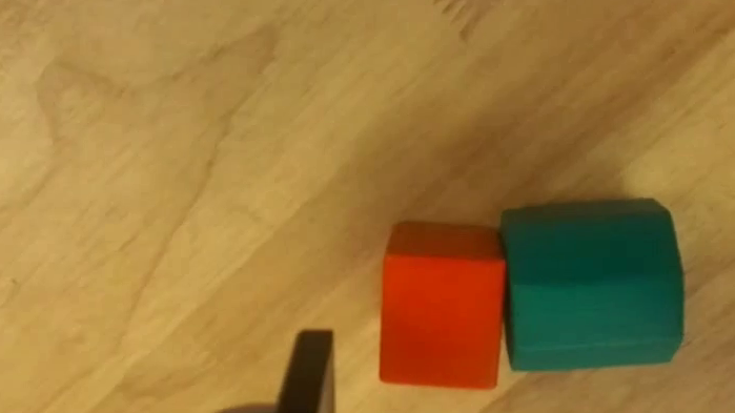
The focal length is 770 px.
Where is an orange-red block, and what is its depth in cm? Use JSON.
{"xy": [441, 322], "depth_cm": 17.6}
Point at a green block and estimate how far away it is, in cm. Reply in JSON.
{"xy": [592, 293], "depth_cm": 16.9}
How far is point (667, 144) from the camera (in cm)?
19.5
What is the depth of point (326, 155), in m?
0.201
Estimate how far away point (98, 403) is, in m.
0.227
